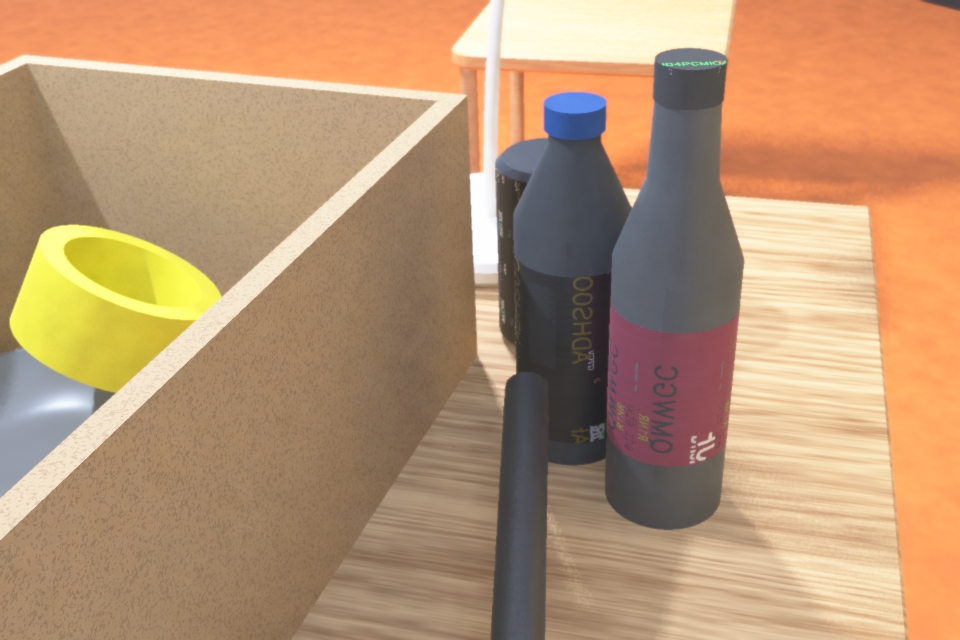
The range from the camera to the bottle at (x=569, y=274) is 54.4 centimetres.
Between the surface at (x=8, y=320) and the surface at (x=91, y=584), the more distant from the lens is the surface at (x=8, y=320).
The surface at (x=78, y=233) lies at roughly 61.6 centimetres from the camera.
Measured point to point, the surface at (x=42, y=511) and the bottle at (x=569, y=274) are 28.8 centimetres apart.
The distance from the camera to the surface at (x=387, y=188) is 53.0 centimetres.
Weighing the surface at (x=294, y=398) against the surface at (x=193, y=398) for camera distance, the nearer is the surface at (x=193, y=398).
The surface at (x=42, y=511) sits 32.7 centimetres from the camera.
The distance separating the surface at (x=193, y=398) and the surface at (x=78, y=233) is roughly 26.2 centimetres.
